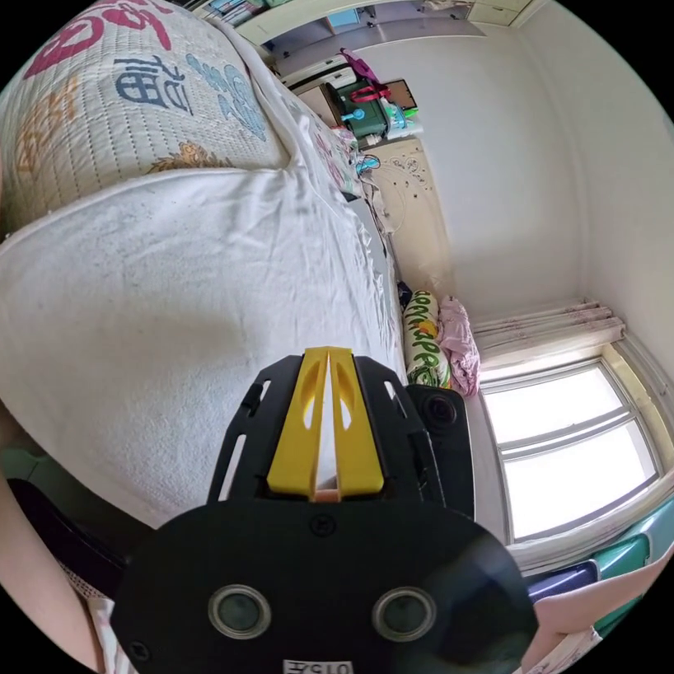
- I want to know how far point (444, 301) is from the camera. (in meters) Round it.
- Maybe 2.47 meters.
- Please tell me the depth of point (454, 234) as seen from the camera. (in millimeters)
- It's roughly 2557 millimeters from the lens.
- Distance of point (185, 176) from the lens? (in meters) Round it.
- Maybe 0.14 meters.
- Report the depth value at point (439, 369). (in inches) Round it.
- 72 inches.
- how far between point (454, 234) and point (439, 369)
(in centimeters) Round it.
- About 184 centimeters apart.
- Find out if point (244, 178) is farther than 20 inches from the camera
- no
